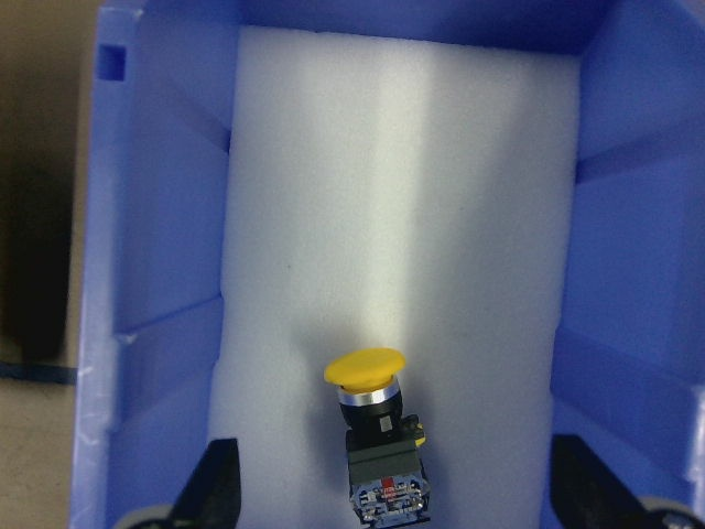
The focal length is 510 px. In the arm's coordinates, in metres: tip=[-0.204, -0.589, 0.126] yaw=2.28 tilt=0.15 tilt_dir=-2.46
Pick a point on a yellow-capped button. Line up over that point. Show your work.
Yellow-capped button: pixel (364, 371)
Going straight down, the gripper lands at: (380, 396)
Error right in the picture ~ -0.008 m
Error up in the picture ~ 0.011 m
Picture right, in the arm's axes = (cos(yaw), sin(yaw)) = (cos(2.28), sin(2.28)) = (-0.651, 0.759)
Picture up, in the arm's axes = (-sin(yaw), cos(yaw)) = (-0.759, -0.651)
Move = error right * picture right + error up * picture up = -0.008 * (-0.651, 0.759) + 0.011 * (-0.759, -0.651) = (-0.003, -0.013) m
Target = tip + move = (-0.204, -0.589) + (-0.003, -0.013) = (-0.207, -0.602) m
Distance to move = sqrt((-0.003)**2 + (-0.013)**2) = 0.013 m
Lined up to begin with (within 0.02 m)? 0.013 < 0.02, so yes
